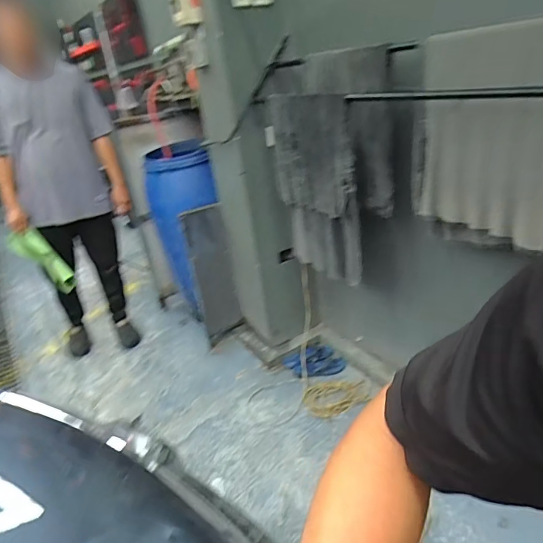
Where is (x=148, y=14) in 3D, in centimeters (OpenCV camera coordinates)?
(-68.1, -142.1, 238.5)

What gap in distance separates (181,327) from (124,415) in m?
0.583

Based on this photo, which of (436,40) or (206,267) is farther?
(206,267)

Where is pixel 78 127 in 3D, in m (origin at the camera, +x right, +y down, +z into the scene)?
(-0.838, -0.626, 1.871)

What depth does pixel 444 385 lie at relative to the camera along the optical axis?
0.281m

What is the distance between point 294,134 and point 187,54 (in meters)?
0.692

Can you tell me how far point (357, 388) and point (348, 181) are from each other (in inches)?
35.00

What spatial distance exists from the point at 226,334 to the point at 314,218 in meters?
0.892

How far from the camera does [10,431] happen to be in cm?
85.8

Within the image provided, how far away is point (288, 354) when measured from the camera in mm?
2057

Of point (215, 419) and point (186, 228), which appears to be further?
point (186, 228)

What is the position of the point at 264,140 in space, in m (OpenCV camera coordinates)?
(-0.027, -0.483, 1.591)

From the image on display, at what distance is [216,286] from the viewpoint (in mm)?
2066

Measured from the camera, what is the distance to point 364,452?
1.059 feet

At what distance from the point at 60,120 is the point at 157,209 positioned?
0.547 metres

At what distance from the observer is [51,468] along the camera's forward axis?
33.45 inches

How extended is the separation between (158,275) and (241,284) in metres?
0.590

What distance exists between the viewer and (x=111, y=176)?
81.59 inches

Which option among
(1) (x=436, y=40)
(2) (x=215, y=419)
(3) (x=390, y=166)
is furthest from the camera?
(2) (x=215, y=419)

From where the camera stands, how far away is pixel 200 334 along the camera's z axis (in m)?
2.239

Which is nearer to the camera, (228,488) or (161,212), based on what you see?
(228,488)

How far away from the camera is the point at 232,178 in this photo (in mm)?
1738

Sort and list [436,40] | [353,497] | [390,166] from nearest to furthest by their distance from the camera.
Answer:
[353,497]
[436,40]
[390,166]
